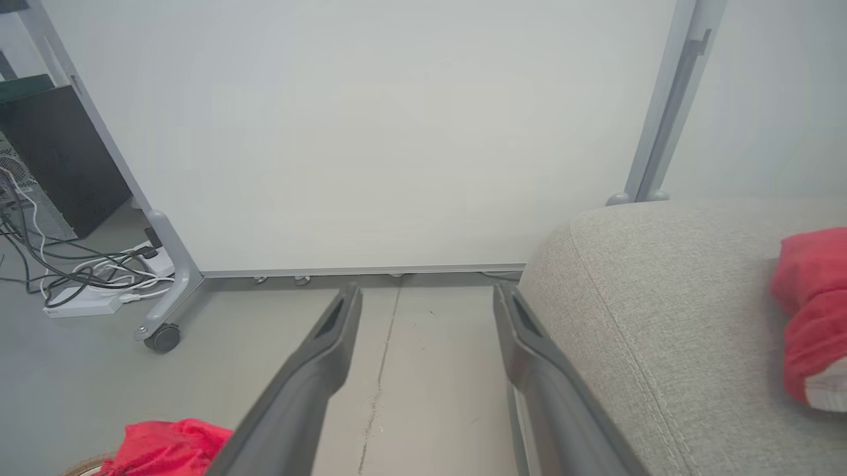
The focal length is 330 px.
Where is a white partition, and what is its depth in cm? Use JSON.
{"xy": [397, 131], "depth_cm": 56.6}
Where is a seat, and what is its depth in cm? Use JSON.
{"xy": [661, 297], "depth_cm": 23.7}
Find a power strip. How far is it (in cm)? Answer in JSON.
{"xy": [86, 297], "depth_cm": 82.5}
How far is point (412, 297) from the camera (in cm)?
77.4
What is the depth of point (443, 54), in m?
0.494
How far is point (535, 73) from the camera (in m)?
0.506
